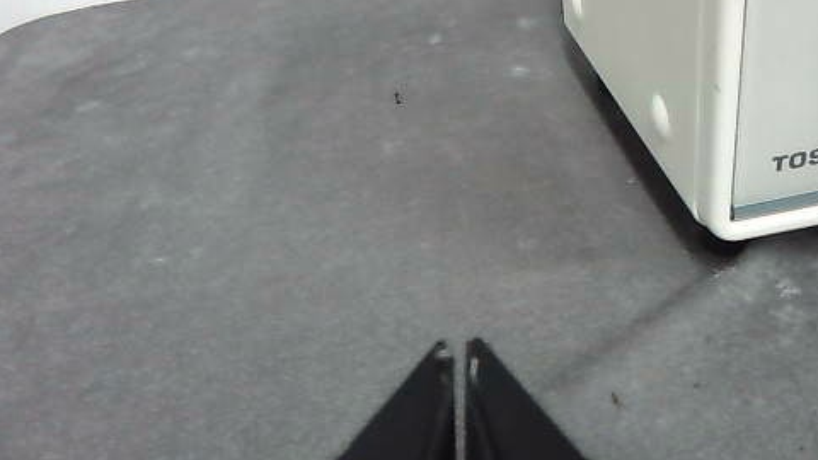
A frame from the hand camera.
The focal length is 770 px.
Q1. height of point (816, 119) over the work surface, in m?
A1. 0.070 m

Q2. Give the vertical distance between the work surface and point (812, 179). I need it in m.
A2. 0.045 m

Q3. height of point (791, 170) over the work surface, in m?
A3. 0.051 m

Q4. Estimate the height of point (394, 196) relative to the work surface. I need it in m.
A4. 0.000 m

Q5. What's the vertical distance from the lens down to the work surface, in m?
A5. 0.206 m

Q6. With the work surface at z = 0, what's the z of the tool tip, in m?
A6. 0.112 m

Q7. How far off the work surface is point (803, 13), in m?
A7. 0.109 m

